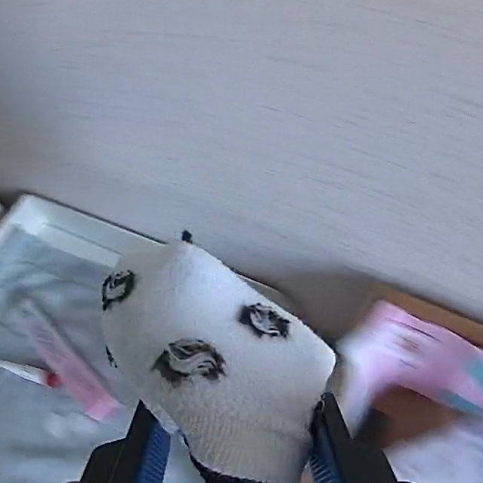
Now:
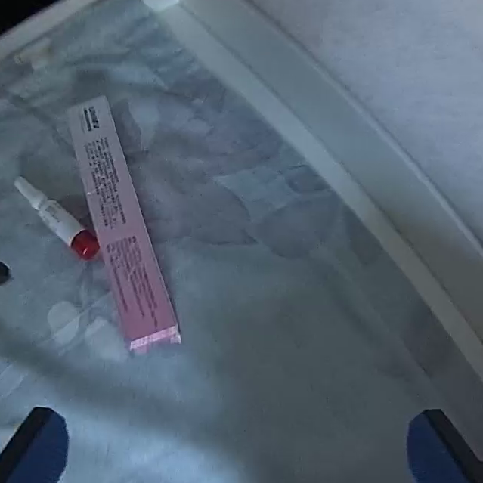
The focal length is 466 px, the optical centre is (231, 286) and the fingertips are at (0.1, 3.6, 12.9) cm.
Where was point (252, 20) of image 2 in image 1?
[89, 216]
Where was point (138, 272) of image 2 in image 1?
[85, 380]
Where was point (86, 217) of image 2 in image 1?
[45, 365]
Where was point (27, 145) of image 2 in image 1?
out of view
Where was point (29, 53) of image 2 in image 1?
out of view
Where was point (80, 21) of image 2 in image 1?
out of view
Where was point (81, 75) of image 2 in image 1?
[9, 291]
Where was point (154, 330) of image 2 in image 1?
[105, 406]
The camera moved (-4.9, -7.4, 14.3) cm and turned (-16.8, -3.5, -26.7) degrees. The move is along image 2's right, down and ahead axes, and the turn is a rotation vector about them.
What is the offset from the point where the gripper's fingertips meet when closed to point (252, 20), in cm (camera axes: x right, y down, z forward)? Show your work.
In image 1: (89, 216)
Lens distortion: too large to triangulate
Estimated depth ≈ 23.3 cm
Right of the camera ≈ 1.2 cm
Down from the camera ≈ -15.1 cm
Offset = (right, down, depth) - fingertips = (1.2, -15.1, 23.3) - (0.1, 3.6, 12.9) = (1.1, -18.7, 10.4) cm
Would closing now pinch that exact spot? no
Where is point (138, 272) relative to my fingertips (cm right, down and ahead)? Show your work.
In image 1: (85, 380)
Lens distortion: small
Corrected for the turn = (85, 380) rotated by (16.8, 3.5, 26.7) degrees = (119, 178)
Disparity in y = 178 - 272 = -94 px
Pixels from centre = 178 - 286 = -108 px
Depth = (focal length · move down - pixels from centre · move ahead) / disparity = (466 · (-7.4) - (-108) · 14.3) / (-94) = (-3448.4 - (-1544.4)) / (-94) = -1904 / (-94) = 20.3 cm
Right of the camera = (x - centre x) · depth / focal length = (138 - 231) · 20.3 / 466 = -4.1 cm
Down from the camera = (y - centre y) · depth / focal length = (272 - 286) · 20.3 / 466 = -0.6 cm
Offset = (right, down, depth) - fingertips = (-4.1, -0.6, 20.3) - (0.1, 3.6, 12.9) = (-4.2, -4.2, 7.4) cm
Would closing now pinch that exact spot? no
